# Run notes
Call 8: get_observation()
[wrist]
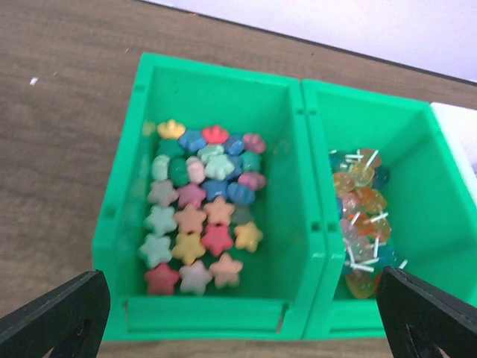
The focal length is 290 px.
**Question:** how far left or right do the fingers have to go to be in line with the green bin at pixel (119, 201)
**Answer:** Left 6.4 centimeters.

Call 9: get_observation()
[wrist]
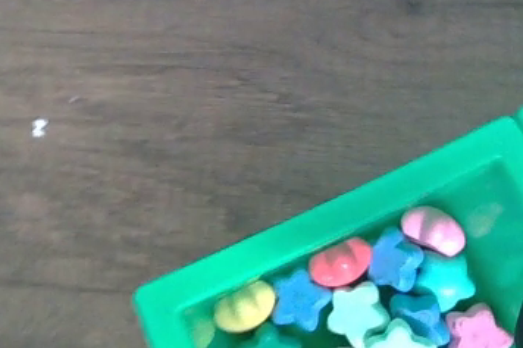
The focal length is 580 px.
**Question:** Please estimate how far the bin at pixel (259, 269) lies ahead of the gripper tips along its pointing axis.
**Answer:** 5.3 centimeters.

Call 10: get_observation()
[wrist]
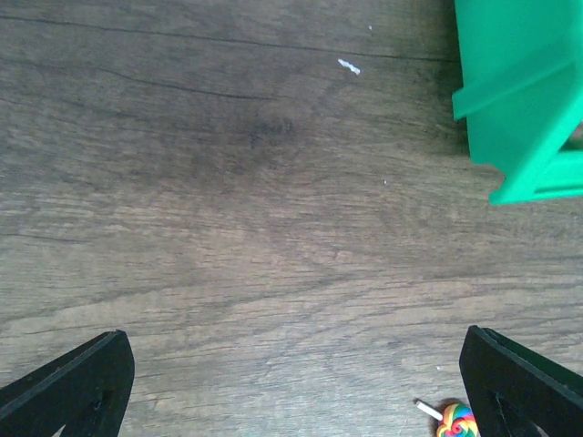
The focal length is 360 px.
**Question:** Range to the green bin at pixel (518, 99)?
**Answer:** 15.5 centimeters.

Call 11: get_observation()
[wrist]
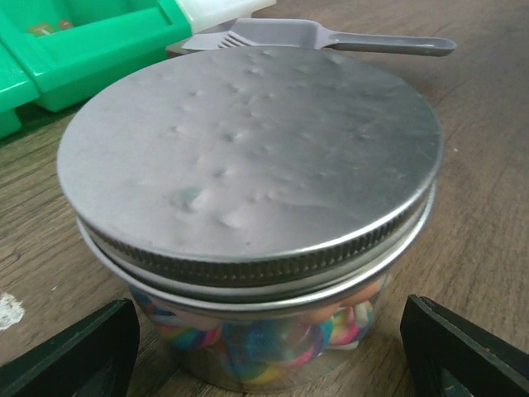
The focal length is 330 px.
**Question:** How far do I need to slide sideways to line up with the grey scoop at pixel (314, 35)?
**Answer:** Right 3.7 centimeters.

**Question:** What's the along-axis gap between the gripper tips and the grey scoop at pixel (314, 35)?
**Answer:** 21.9 centimeters.

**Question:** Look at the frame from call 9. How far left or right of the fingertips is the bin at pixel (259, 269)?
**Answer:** Right 0.2 centimeters.

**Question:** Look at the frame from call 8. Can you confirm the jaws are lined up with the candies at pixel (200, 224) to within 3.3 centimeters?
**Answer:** No.

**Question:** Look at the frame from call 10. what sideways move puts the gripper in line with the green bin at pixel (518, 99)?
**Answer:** Right 9.8 centimeters.

